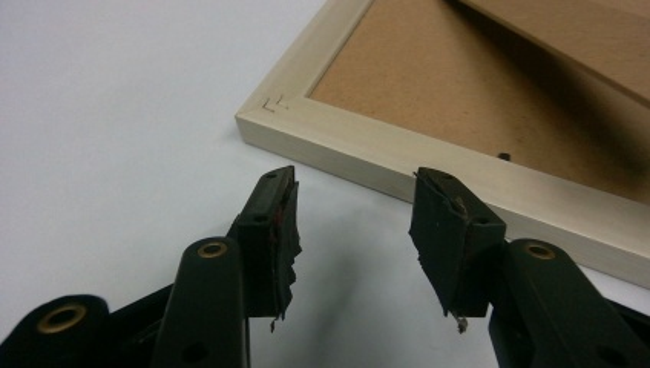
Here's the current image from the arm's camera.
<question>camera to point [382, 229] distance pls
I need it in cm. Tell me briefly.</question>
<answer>The distance from the camera to point [382, 229] is 13.7 cm.</answer>
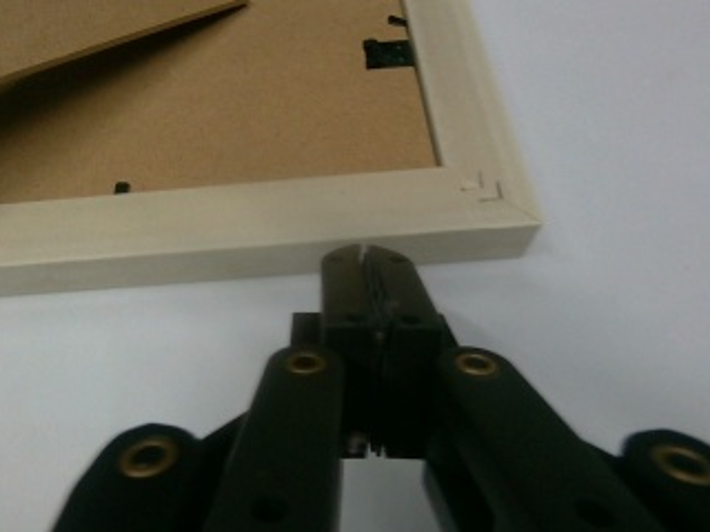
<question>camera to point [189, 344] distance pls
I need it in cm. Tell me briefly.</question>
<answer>The distance from the camera to point [189, 344] is 13.8 cm.</answer>
